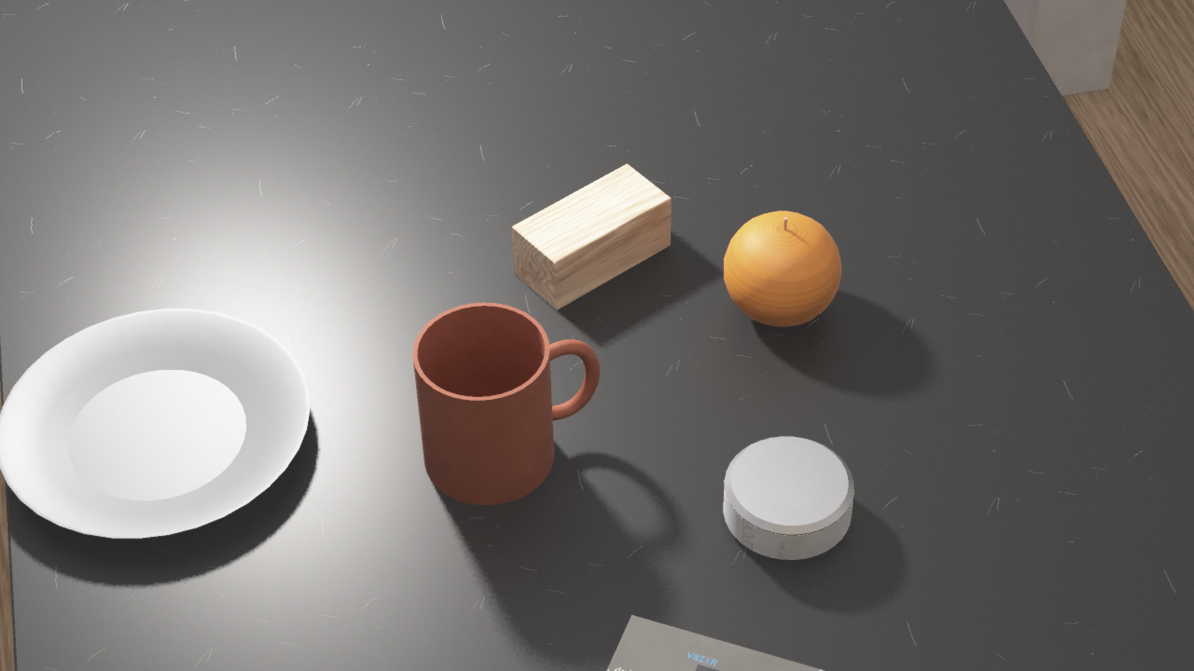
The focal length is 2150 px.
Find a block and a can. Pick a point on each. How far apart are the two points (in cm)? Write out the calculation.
Block: at (591, 236), depth ~ 156.2 cm
Can: at (788, 498), depth ~ 140.2 cm
Gap across the image ~ 22.0 cm
Depth gap = 156.2 - 140.2 = 16.0 cm
Distance = sqrt(gap across the image**2 + depth gap**2) = sqrt(22.0**2 + 16.0**2) = 27.2 cm
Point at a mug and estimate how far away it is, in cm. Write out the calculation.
Pixel: (494, 429)
Edge pixels: (441, 490), (530, 316)
Apparent size = sqrt((530 - 441)**2 + (490 - 316)**2) = 195 px
Real size ~ 13.3 cm
Depth = focal length * real size / apparent size = 2150 * 13.3 / 195 = 146.6 cm
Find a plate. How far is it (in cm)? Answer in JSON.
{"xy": [153, 423], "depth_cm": 149.9}
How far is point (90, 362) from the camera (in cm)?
153.0
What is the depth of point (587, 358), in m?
1.439
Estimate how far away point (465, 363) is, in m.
1.470
